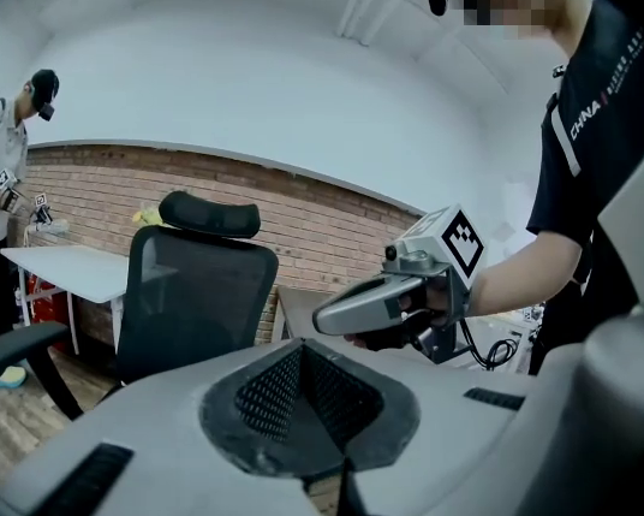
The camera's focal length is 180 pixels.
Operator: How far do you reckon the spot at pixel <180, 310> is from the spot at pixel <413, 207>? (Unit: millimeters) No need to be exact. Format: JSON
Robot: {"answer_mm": 1428}
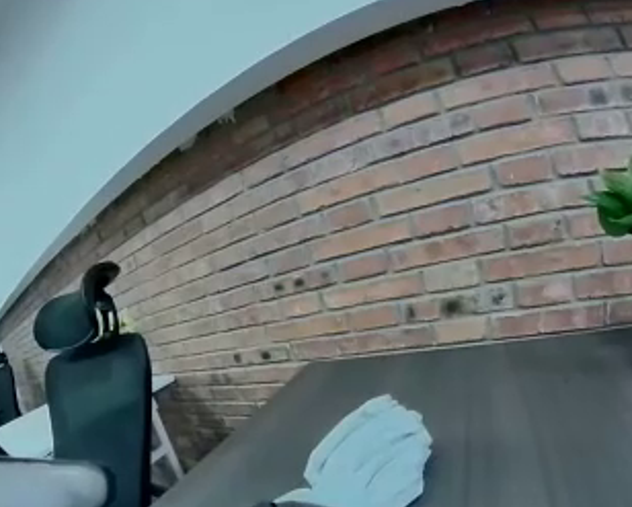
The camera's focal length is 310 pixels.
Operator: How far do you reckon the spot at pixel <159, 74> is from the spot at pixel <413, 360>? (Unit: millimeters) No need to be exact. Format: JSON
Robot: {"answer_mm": 938}
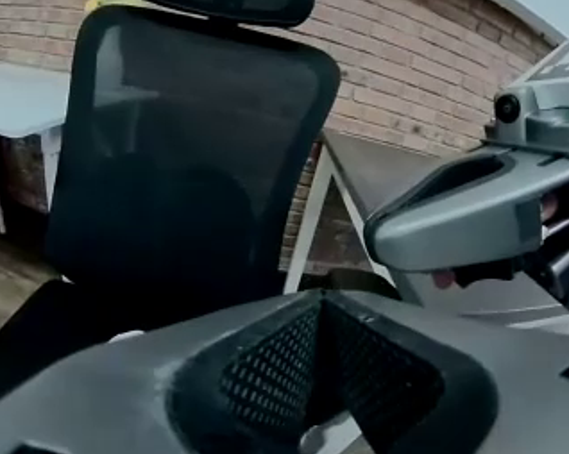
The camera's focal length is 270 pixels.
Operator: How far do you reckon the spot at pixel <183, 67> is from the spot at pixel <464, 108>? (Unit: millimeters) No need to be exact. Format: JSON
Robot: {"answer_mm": 1030}
